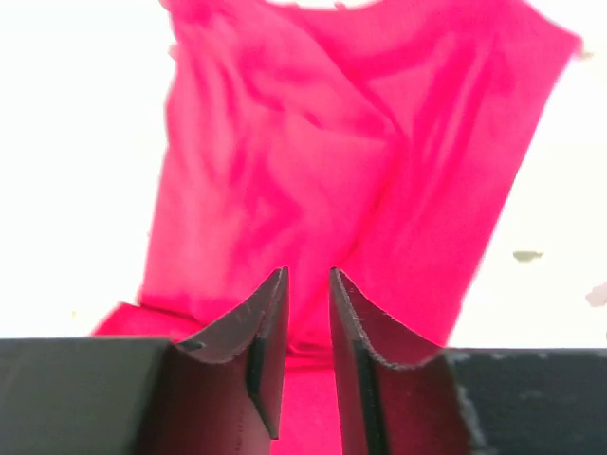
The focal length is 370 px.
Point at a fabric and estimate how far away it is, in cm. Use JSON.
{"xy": [355, 141], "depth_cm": 22.2}
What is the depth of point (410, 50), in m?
0.212
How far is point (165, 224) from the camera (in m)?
0.280
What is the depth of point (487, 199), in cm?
21.0
